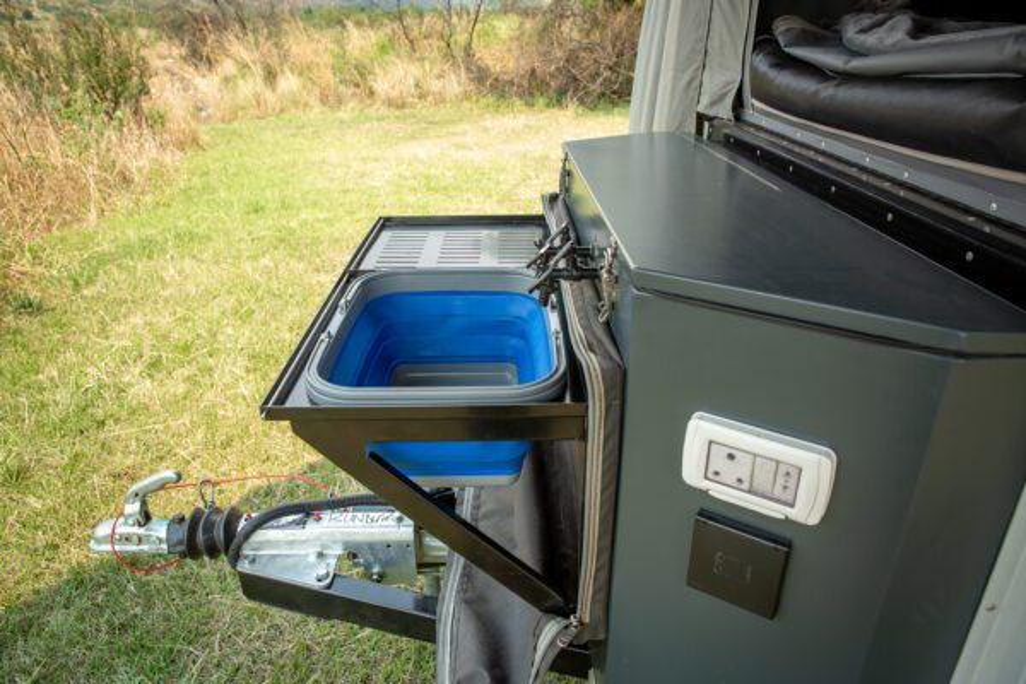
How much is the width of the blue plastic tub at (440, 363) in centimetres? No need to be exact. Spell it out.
Thirty-one centimetres.

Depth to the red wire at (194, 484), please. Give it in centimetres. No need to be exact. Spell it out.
One hundred thirty-seven centimetres.

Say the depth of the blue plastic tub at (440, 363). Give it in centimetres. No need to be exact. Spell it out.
Ninety-nine centimetres.

